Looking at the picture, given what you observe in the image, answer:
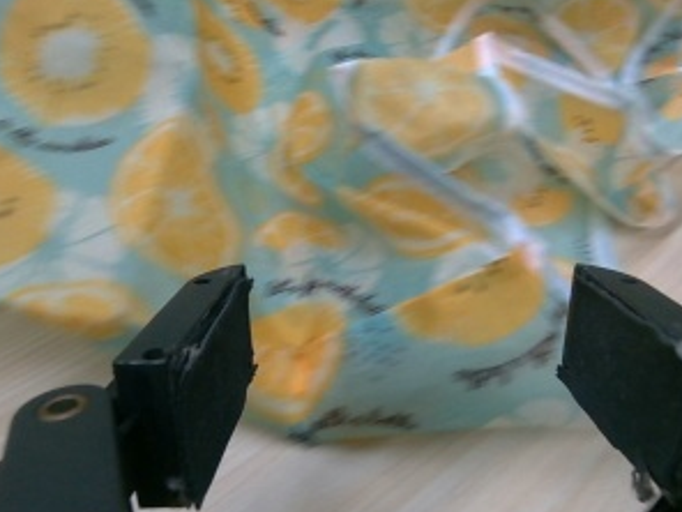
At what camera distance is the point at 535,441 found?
151 millimetres

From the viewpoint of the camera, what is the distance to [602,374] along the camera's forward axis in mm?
82

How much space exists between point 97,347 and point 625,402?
0.151 meters

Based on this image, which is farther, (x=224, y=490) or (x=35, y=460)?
(x=224, y=490)

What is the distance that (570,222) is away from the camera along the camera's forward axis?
0.648ft

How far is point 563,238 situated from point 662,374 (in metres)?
0.138

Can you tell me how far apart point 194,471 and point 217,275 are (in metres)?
0.036

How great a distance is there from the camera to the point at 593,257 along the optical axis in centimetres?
19.6

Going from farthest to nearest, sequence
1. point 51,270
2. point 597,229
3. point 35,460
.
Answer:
point 597,229
point 51,270
point 35,460

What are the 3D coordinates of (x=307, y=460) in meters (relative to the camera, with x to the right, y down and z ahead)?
(-0.010, 0.059, 0.146)

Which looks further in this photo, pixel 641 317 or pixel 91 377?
pixel 91 377

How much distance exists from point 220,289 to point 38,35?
115 millimetres

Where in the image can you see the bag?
[342,132]

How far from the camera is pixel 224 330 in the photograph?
8.4cm

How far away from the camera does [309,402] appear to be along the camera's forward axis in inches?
5.63

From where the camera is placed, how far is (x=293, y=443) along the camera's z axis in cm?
14.8

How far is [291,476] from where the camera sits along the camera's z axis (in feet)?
0.469

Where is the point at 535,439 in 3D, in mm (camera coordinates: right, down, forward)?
(61, 57, 152)
